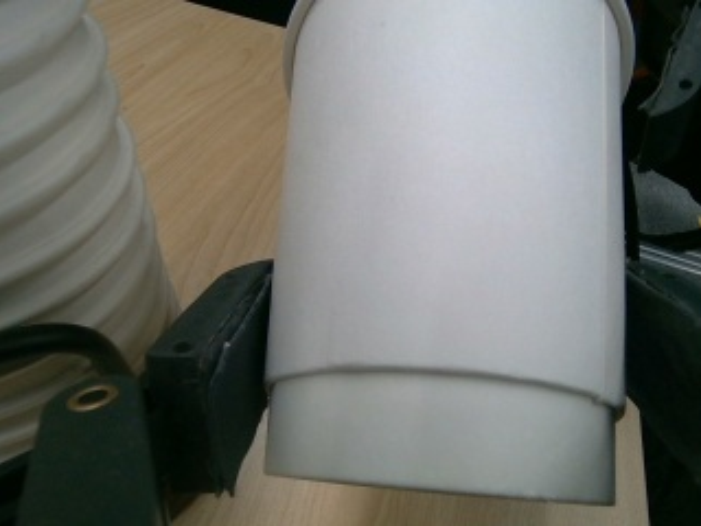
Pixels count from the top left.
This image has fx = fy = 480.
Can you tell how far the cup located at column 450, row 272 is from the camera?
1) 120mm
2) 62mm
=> 2
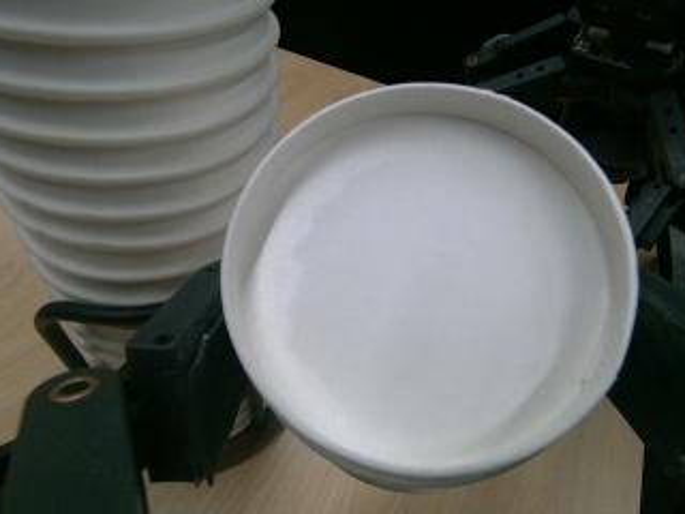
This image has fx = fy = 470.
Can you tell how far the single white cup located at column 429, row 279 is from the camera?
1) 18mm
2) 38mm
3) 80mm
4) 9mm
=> 3
